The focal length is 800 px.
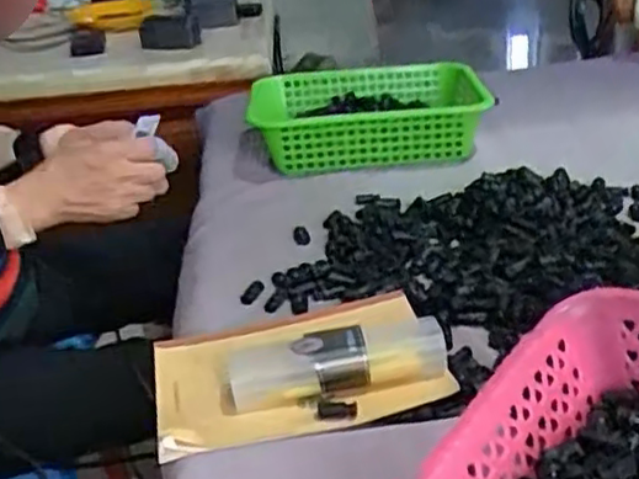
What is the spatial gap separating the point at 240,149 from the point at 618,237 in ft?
1.682

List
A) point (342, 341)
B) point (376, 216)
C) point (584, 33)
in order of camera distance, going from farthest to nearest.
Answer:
point (584, 33)
point (376, 216)
point (342, 341)

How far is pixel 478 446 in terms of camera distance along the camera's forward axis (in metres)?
0.414

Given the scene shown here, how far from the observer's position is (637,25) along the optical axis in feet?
4.243

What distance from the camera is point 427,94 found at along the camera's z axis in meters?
1.119

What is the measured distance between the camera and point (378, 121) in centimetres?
93.2

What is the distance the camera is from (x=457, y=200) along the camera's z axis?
0.838 metres

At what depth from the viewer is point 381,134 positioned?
3.106ft

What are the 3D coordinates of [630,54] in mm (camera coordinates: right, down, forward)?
(538, -319, 1337)

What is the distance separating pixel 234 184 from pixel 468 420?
63.0 cm

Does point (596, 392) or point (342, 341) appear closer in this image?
point (596, 392)

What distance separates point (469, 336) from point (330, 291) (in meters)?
0.146

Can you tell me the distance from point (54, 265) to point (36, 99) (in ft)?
3.654

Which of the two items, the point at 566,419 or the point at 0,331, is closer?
the point at 566,419

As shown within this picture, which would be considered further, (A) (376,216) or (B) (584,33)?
(B) (584,33)

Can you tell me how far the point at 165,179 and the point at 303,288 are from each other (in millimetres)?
213

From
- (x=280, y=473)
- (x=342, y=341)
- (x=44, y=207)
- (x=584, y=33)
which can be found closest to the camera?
(x=280, y=473)

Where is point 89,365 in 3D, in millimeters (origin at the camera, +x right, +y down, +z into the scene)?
(-226, 124, 807)

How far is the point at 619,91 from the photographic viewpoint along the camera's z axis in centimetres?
133.7

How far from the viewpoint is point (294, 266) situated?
78.3 cm

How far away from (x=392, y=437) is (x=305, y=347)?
3.82 inches

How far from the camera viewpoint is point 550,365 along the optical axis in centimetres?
45.7

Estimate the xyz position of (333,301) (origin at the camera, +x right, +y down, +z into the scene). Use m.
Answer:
(0.012, 0.055, 0.714)
